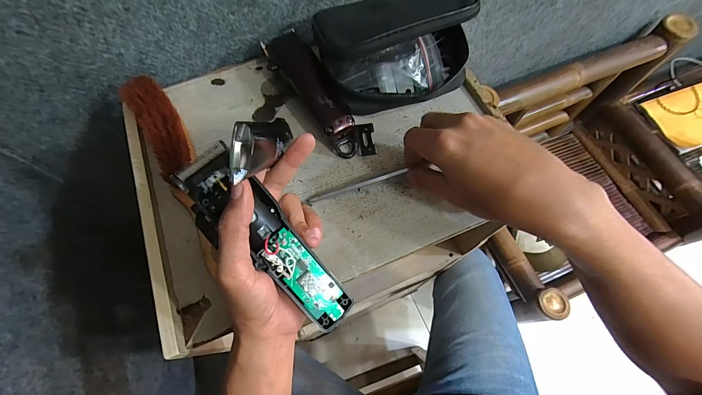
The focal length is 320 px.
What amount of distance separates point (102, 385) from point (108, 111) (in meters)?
0.402

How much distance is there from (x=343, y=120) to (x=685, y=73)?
4.569ft

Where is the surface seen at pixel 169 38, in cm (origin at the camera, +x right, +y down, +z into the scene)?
(-21.5, -18.9, 37.7)

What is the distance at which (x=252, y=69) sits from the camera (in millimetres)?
402

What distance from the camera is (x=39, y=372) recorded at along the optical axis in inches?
15.60

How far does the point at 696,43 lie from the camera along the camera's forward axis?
3.321 feet

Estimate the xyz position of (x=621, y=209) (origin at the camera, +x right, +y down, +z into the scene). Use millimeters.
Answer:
(792, 34, 929)

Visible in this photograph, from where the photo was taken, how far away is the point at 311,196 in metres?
0.336

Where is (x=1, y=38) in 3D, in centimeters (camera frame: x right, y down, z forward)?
(-34.4, -15.6, 31.3)

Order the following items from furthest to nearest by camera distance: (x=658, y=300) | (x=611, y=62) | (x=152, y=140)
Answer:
(x=611, y=62) > (x=152, y=140) > (x=658, y=300)

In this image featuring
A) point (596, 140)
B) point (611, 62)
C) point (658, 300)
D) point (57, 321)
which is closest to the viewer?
point (658, 300)

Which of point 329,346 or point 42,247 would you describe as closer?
point 42,247

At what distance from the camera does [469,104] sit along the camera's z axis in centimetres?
37.6

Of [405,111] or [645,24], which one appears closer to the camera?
[405,111]

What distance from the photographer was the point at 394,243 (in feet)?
1.037

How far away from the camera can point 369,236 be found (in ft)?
1.049

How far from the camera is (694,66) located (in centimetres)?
107.5

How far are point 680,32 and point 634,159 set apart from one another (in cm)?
35.8

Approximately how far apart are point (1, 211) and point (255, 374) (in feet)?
1.516

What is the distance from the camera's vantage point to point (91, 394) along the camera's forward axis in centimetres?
45.2

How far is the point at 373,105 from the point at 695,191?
0.996 meters

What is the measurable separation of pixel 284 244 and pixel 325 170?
0.120 metres

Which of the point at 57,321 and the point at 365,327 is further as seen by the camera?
the point at 365,327
